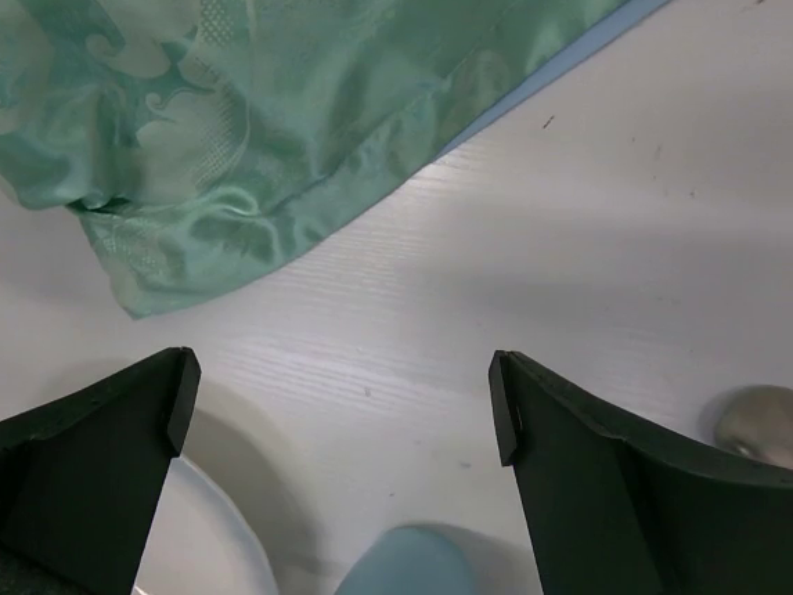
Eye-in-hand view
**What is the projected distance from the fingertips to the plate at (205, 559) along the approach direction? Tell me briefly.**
Estimated 1.2 cm.

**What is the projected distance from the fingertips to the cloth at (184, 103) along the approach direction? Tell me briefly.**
Estimated 14.3 cm.

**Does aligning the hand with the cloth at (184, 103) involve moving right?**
no

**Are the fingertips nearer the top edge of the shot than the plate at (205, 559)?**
Yes.

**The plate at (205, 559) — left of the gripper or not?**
yes

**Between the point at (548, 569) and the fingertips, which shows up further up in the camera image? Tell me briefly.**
The fingertips are further up in the camera image.

